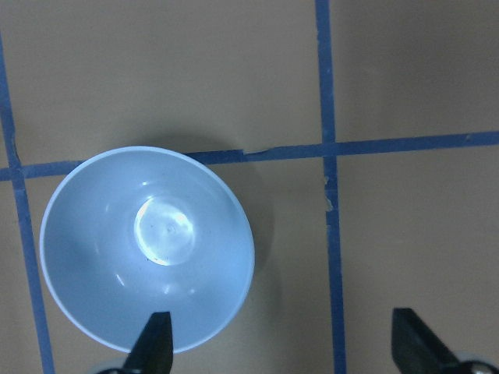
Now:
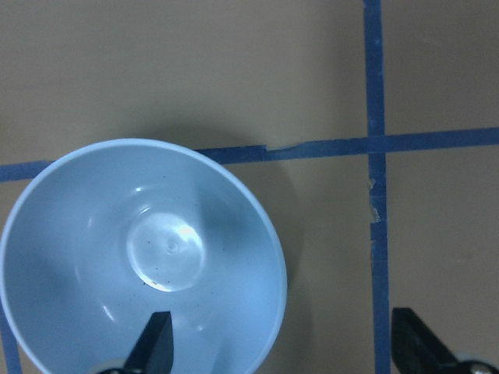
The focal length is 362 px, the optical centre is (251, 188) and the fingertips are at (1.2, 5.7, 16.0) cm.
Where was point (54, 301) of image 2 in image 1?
[80, 271]
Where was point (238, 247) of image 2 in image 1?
[221, 230]
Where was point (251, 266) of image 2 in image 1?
[231, 245]
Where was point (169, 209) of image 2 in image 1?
[167, 199]
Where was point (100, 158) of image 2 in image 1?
[113, 161]
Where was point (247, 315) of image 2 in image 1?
[227, 281]
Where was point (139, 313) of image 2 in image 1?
[144, 281]
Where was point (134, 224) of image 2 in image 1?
[140, 211]
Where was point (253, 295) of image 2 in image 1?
[232, 266]
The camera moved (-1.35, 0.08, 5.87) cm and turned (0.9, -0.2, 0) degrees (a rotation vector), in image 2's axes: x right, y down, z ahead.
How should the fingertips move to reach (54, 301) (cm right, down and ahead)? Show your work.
Match in image 1: (80, 271)
Lens distortion: small
Without the rotation = (80, 271) rotated by (-0.9, 0.2, 0) degrees = (81, 277)
Parallax in x = 81 - 54 = 27 px
Pixels from centre = 81 - 251 = -170 px
Depth = (focal length · move right - pixels from centre · move ahead) / parallax = (362 · (-1.35) - (-170) · 5.87) / 27 = (-488.7 - (-997.9)) / 27 = 509.2 / 27 = 18.9 cm
Right of the camera = (x - centre x) · depth / focal length = (54 - 251) · 18.9 / 362 = -10.3 cm
Down from the camera = (y - centre y) · depth / focal length = (301 - 188) · 18.9 / 362 = 5.9 cm
Offset = (right, down, depth) - fingertips = (-10.3, 5.9, 18.9) - (1.2, 5.7, 16.0) = (-11.5, 0.2, 2.9) cm
Between the fingers? no
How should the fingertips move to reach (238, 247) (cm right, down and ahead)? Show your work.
Match in image 1: (221, 230)
Lens distortion: small
Without the rotation = (221, 230) rotated by (-0.9, 0.2, 0) degrees = (222, 236)
Parallax in x = 222 - 238 = -16 px
Pixels from centre = 222 - 251 = -29 px
Depth = (focal length · move right - pixels from centre · move ahead) / parallax = (362 · (-1.35) - (-29) · 5.87) / (-16) = (-488.7 - (-170.23)) / (-16) = -318.47 / (-16) = 19.9 cm
Right of the camera = (x - centre x) · depth / focal length = (238 - 251) · 19.9 / 362 = -0.7 cm
Down from the camera = (y - centre y) · depth / focal length = (247 - 188) · 19.9 / 362 = 3.2 cm
Offset = (right, down, depth) - fingertips = (-0.7, 3.2, 19.9) - (1.2, 5.7, 16.0) = (-1.9, -2.5, 3.9) cm
Between the fingers? no
